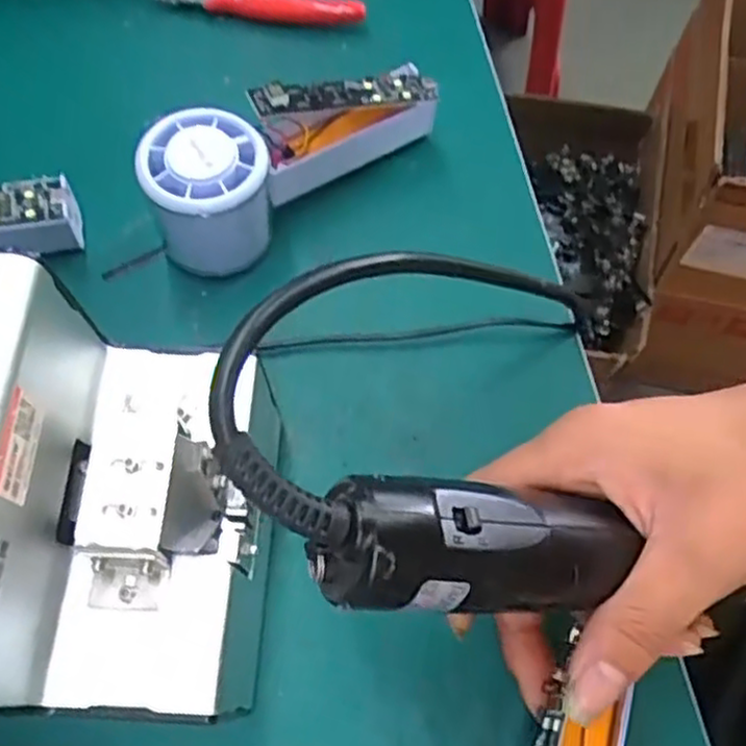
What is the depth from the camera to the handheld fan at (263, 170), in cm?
36.9
